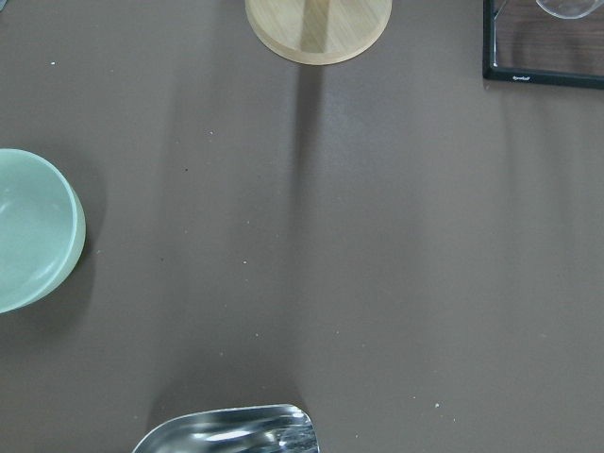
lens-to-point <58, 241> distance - 15.6 inches
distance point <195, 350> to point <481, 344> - 9.8 inches
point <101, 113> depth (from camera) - 16.9 inches
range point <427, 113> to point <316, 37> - 5.3 inches
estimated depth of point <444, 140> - 16.6 inches
